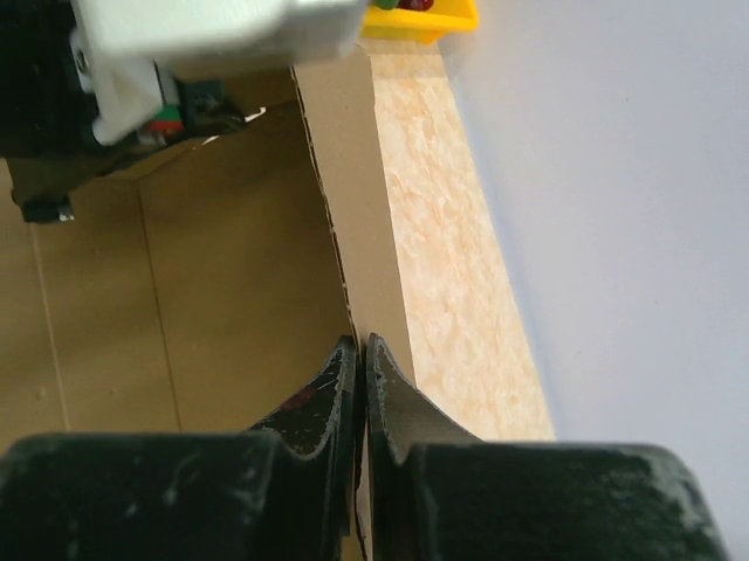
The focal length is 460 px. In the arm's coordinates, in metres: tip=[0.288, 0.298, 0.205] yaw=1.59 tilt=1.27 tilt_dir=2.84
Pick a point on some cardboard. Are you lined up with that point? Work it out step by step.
Cardboard: pixel (212, 269)
Spot straight below the gripper: (147, 371)
Offset right in the picture ~ 0.005 m
Offset up in the picture ~ 0.051 m
Picture right, in the arm's axes = (cos(yaw), sin(yaw)) = (cos(1.59), sin(1.59)) = (-0.019, 1.000)
Picture up, in the arm's axes = (-sin(yaw), cos(yaw)) = (-1.000, -0.019)
Move = offset right * picture right + offset up * picture up = 0.005 * (-0.019, 1.000) + 0.051 * (-1.000, -0.019) = (-0.051, 0.004) m
Goal = tip + move = (0.288, 0.298) + (-0.051, 0.004) = (0.237, 0.302) m
Distance to move = sqrt((-0.051)**2 + 0.004**2) = 0.051 m
Lined up (within 0.02 m)? 0.051 >= 0.02, so no
